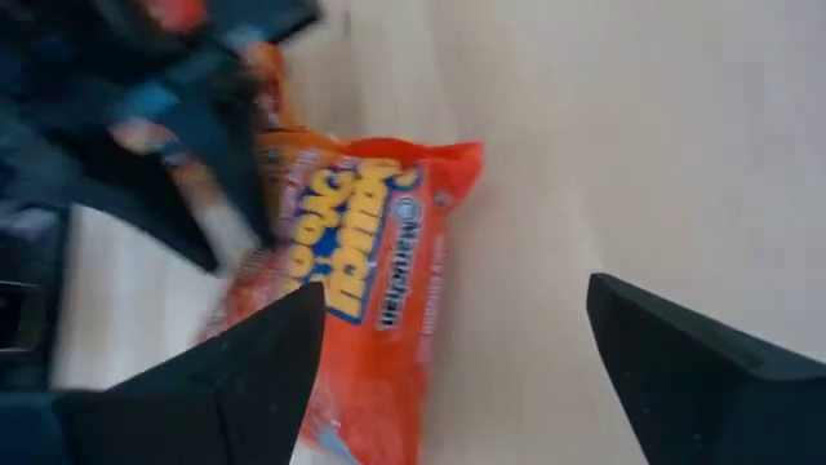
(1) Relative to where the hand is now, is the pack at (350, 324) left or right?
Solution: Left.
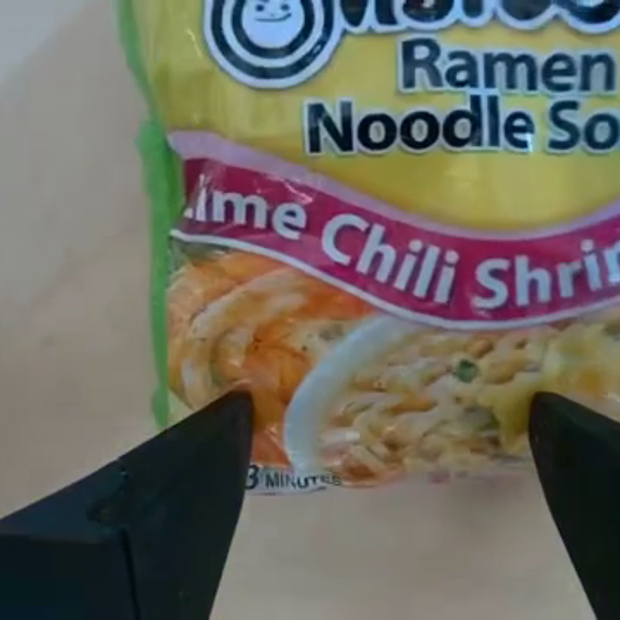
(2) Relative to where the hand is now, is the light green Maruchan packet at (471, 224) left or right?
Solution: Right.
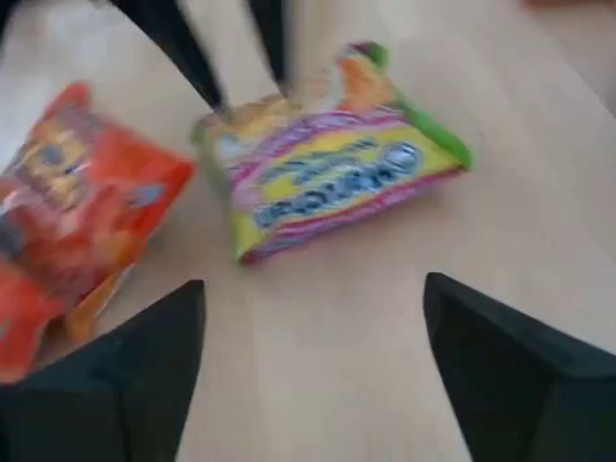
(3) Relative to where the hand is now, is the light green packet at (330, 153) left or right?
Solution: Right.
